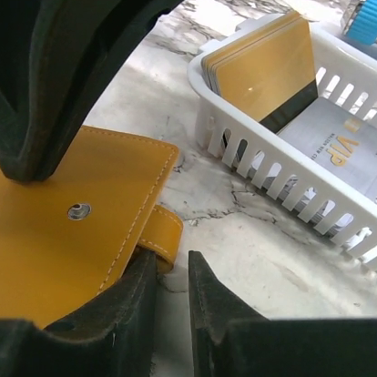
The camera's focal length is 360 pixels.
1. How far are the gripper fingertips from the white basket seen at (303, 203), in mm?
My estimate: 71 mm.
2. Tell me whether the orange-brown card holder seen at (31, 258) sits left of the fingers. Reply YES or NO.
YES.
